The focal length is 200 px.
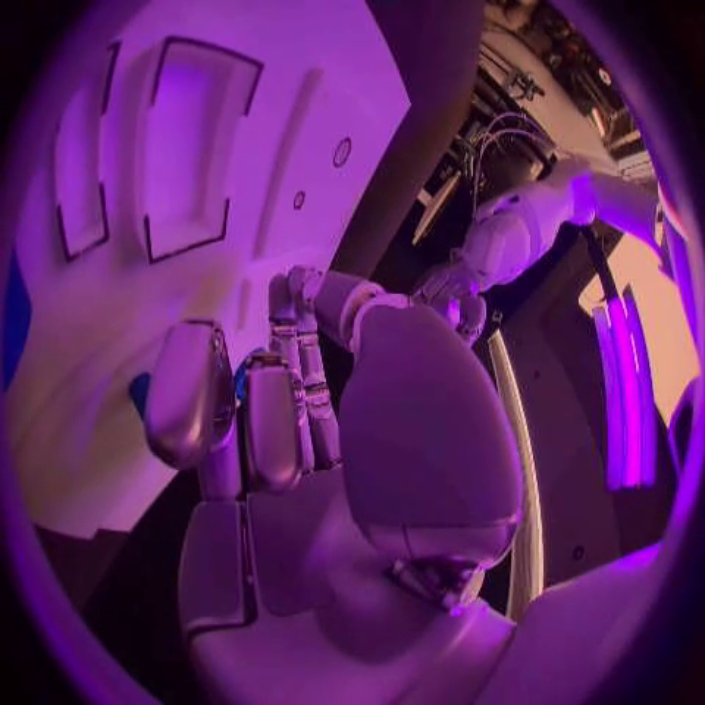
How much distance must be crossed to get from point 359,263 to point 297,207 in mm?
308

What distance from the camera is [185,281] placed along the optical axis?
0.092 meters

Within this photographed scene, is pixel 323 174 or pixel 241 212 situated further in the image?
pixel 323 174

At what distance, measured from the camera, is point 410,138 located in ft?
0.706

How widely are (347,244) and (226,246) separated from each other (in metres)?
0.224

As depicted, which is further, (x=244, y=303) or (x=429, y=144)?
(x=429, y=144)

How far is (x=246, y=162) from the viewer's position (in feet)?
0.261

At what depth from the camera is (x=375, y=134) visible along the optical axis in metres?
0.150

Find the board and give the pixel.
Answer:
(221, 90)

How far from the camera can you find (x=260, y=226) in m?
0.122

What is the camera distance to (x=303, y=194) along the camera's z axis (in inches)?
5.15

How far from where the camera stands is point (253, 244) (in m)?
0.127

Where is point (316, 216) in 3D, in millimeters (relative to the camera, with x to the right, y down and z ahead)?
(-29, -102, 168)

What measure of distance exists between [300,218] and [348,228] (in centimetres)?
13.4

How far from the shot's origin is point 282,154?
95 mm

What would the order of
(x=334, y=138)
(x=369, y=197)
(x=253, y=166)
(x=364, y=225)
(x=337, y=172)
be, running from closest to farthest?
(x=253, y=166), (x=334, y=138), (x=337, y=172), (x=369, y=197), (x=364, y=225)

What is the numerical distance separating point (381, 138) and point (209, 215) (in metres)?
0.189

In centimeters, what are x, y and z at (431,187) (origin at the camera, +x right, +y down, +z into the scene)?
(65.6, -103.6, 125.8)
